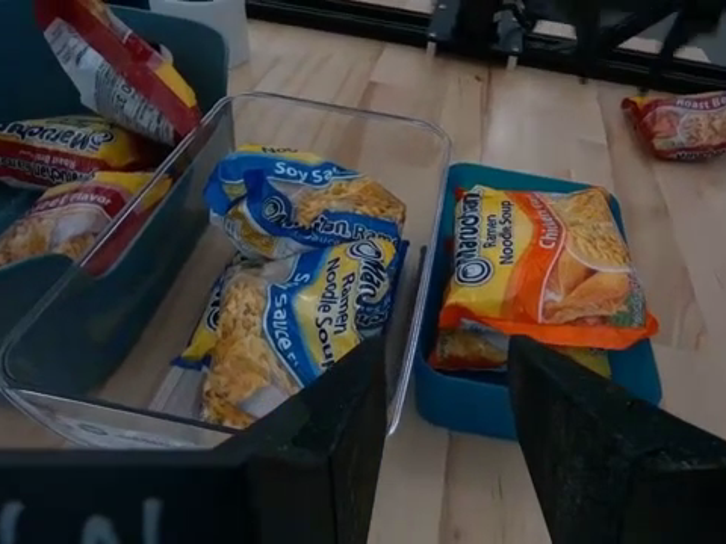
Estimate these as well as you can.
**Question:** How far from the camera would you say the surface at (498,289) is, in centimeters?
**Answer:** Around 27.2 cm.

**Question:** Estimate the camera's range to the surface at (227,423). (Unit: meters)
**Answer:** That's 0.221 m.

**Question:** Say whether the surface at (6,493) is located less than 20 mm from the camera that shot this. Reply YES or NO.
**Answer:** NO

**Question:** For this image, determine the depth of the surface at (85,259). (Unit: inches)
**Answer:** Roughly 9.4 in from the viewpoint.

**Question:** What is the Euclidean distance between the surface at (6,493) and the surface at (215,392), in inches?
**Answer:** Straight line: 7.8 in.

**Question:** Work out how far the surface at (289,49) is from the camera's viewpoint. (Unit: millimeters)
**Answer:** Its depth is about 632 mm.

